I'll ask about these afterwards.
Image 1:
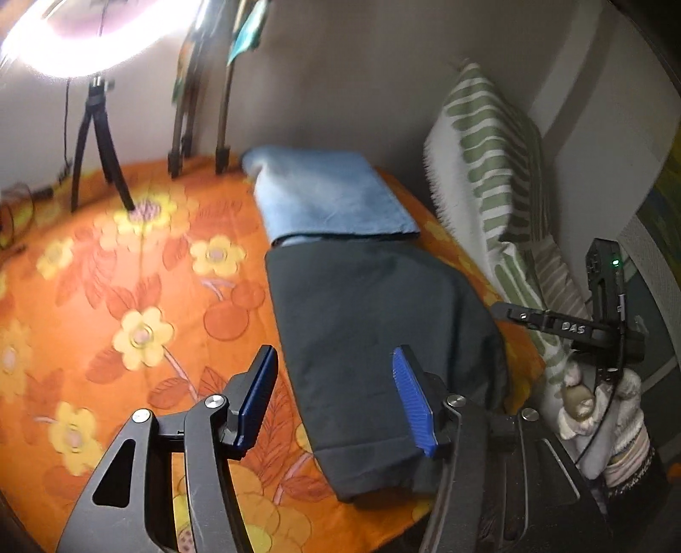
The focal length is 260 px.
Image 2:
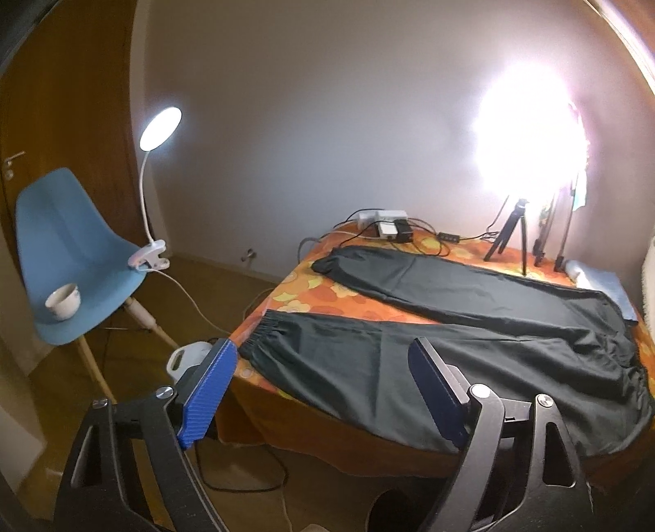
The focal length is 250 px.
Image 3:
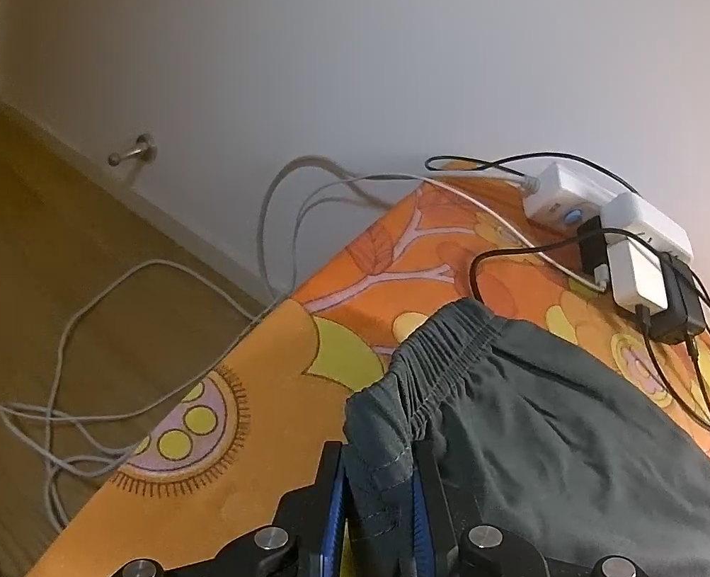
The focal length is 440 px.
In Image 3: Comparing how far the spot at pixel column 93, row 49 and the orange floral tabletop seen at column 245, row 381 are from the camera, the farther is the spot at pixel column 93, row 49.
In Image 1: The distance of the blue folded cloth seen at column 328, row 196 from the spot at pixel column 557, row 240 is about 99 centimeters.
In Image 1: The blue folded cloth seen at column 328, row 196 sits 37 centimeters from the camera.
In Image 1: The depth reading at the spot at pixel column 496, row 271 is 50 centimeters.
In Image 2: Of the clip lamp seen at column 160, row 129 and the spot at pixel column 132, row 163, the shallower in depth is the clip lamp seen at column 160, row 129.
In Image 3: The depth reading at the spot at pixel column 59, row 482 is 36 centimeters.
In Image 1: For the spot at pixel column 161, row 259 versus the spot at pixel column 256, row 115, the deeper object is the spot at pixel column 256, row 115.
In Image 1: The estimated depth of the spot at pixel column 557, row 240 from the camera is 76 centimeters.
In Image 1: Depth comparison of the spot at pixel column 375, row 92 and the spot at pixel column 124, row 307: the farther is the spot at pixel column 375, row 92.
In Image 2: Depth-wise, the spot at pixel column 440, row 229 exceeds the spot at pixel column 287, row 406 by 39 centimeters.
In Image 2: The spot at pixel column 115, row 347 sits 79 centimeters from the camera.
